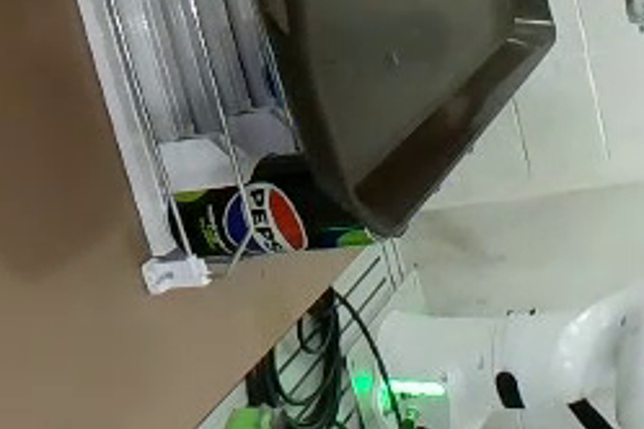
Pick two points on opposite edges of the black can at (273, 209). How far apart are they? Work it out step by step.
Real size ≈ 5.1 cm
Edges: (270, 159), (277, 251)
Apparent size = √((277 − 270)² + (251 − 159)²) = 92 px
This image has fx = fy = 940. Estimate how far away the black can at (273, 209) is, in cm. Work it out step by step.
Distance = focal length × real size / apparent size = 940 × 5.1 / 92 = 52.1 cm
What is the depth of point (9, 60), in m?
0.450
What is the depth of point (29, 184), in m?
0.453
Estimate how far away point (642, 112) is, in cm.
205.3
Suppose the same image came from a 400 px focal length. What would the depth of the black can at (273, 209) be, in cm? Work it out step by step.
Distance = focal length × real size / apparent size = 400 × 5.1 / 92 = 22.2 cm
